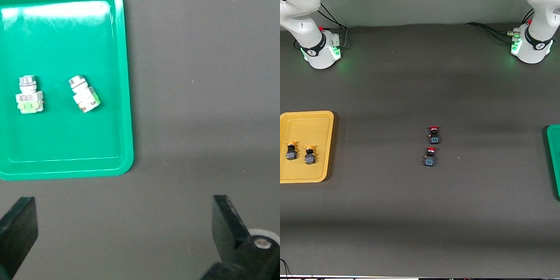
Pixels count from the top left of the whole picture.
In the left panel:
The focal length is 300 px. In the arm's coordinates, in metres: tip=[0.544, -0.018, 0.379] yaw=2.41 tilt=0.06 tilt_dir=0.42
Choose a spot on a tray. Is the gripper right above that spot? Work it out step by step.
Tray: pixel (49, 142)
Spot straight below the gripper: (144, 105)
Gap right in the picture ≈ -0.178 m
Gap up in the picture ≈ -0.065 m
Picture right, in the arm's axes = (cos(yaw), sin(yaw)) = (cos(2.41), sin(2.41)) = (-0.744, 0.668)
Picture up, in the arm's axes = (-sin(yaw), cos(yaw)) = (-0.668, -0.744)
Move = gap right × picture right + gap up × picture up = -0.178 × (-0.744, 0.668) + (-0.065) × (-0.668, -0.744) = (0.176, -0.071) m
Goal = tip + move = (0.544, -0.018) + (0.176, -0.071) = (0.720, -0.089) m
Distance to move = √(0.176² + (-0.071)²) = 0.190 m
Lined up (within 0.02 m)? 0.190 ≥ 0.02, so no
